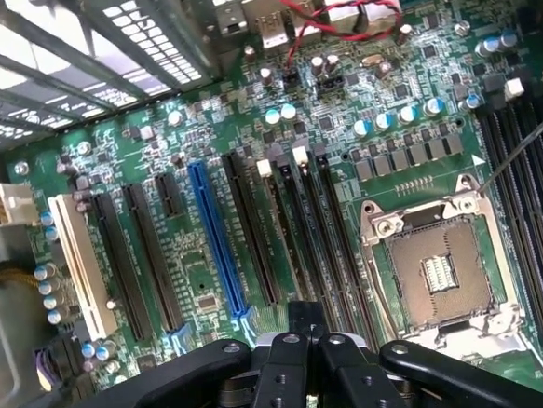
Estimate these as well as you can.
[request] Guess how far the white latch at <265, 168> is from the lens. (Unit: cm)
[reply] 19.6 centimetres
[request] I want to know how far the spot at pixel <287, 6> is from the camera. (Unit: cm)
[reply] 19.2 centimetres
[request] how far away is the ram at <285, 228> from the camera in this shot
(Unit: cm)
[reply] 21.2 centimetres
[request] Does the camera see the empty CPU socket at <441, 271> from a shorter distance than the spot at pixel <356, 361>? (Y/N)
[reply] N
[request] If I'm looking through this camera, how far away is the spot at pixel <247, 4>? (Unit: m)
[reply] 0.180 metres
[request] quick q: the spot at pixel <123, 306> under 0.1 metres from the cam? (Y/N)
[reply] N
